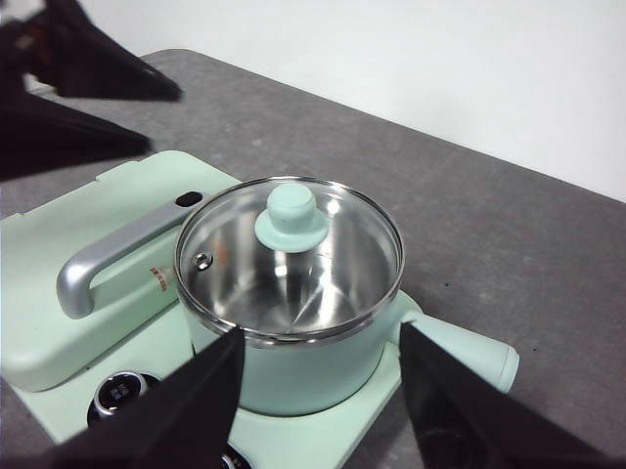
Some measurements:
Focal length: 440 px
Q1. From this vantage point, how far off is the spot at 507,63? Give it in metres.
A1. 0.623 metres

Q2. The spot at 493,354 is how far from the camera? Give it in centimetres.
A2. 27.3 centimetres

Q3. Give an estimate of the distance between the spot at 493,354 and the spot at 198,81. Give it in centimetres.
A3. 78.7 centimetres

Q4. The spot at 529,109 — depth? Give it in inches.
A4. 25.0 inches

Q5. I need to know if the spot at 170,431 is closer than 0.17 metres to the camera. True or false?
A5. True

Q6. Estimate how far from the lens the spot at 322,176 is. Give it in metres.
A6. 0.637 metres

